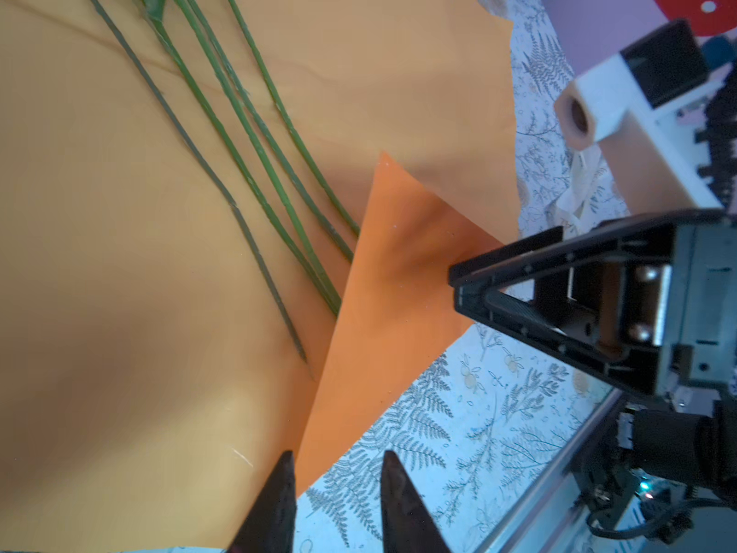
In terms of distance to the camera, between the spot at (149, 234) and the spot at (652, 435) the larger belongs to the spot at (652, 435).
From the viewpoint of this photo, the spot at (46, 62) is 181 millimetres away.
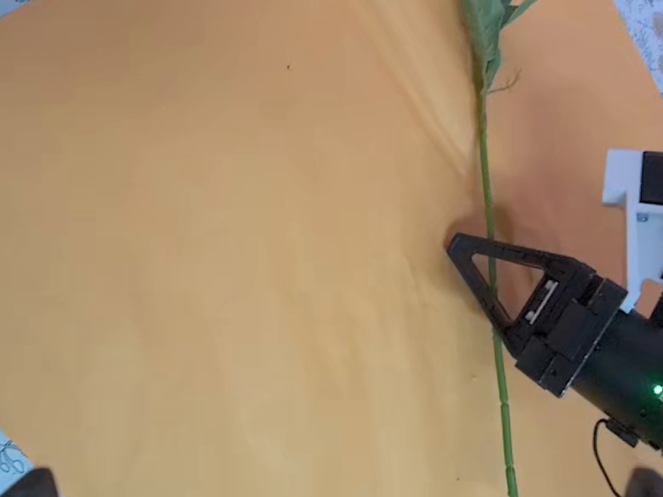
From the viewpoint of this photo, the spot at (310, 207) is 332 millimetres away.
